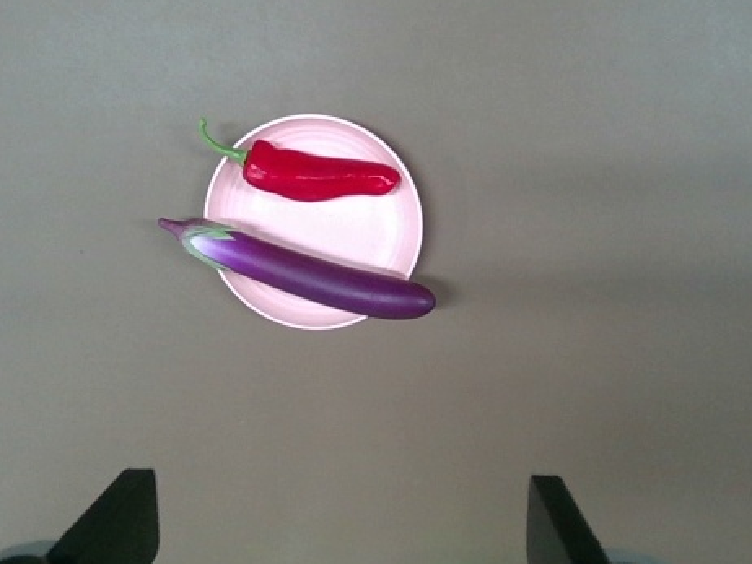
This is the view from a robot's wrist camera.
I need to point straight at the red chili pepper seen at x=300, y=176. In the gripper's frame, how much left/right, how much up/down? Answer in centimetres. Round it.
You'd move 6 cm left and 11 cm up.
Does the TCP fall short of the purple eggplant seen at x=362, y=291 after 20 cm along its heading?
yes
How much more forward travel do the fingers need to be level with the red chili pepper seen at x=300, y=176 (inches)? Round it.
15 in along the approach axis.
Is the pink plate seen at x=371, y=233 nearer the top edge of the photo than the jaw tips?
Yes.
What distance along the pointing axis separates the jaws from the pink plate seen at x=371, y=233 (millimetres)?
Approx. 431 mm.
